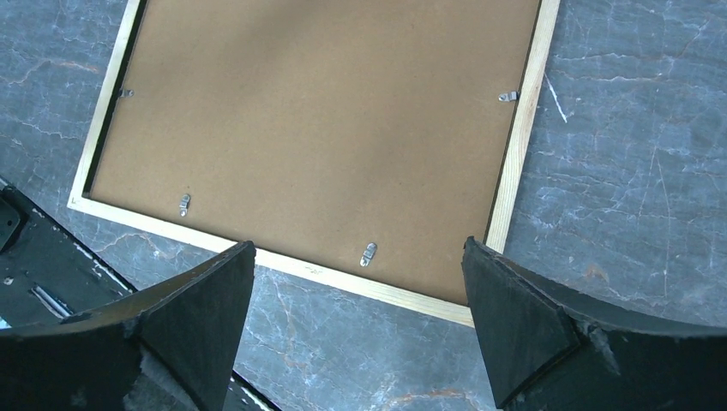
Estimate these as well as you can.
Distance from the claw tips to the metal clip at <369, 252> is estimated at 7.9in.
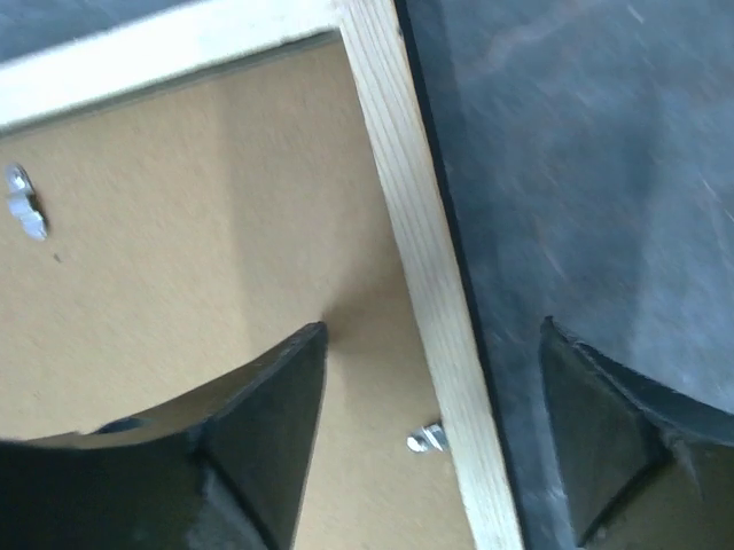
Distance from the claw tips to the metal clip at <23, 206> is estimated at 5.5in.
